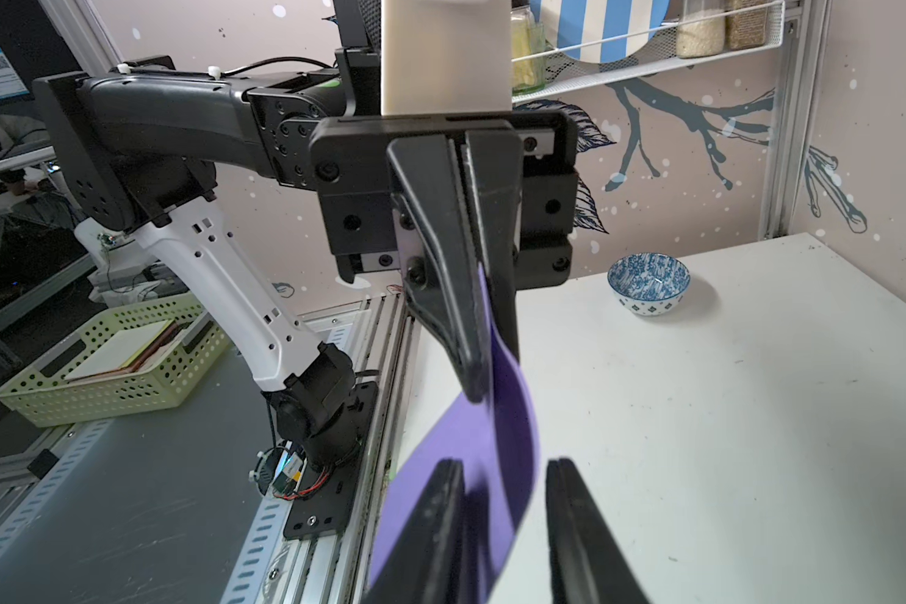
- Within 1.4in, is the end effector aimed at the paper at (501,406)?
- Yep.
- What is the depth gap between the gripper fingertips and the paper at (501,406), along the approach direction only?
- 0.6cm.
